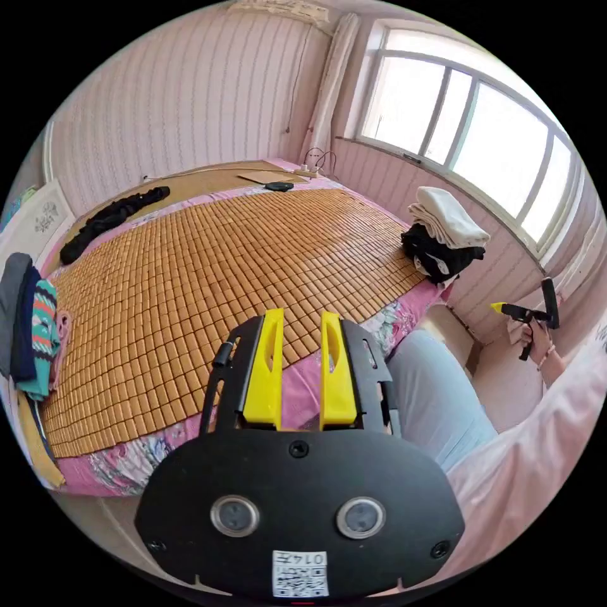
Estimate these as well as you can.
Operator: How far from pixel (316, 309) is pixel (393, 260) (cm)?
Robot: roughly 42cm
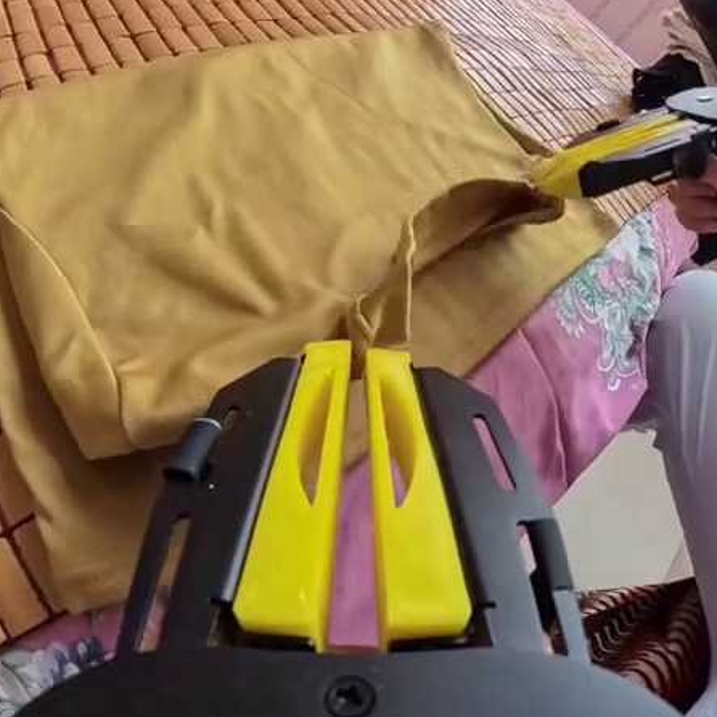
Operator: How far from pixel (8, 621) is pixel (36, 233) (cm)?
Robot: roughly 19cm
